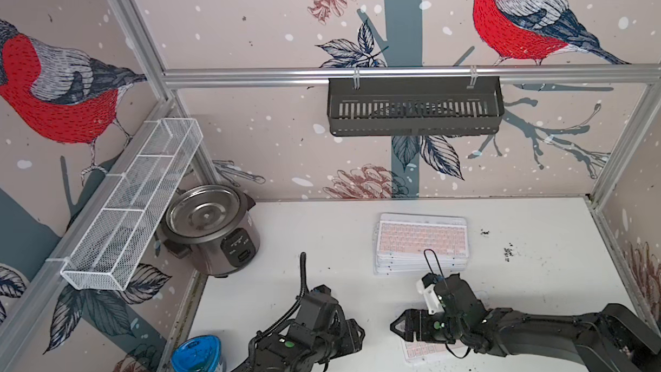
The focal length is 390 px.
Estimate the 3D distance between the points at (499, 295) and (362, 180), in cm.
54.0
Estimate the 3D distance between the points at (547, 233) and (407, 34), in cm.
66.4
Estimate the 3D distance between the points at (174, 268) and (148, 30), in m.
0.550
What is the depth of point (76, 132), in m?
0.723
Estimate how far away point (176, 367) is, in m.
0.793
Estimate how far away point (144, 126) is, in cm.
89.3
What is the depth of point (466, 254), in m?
1.059
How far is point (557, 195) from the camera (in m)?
1.267
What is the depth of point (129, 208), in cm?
79.0
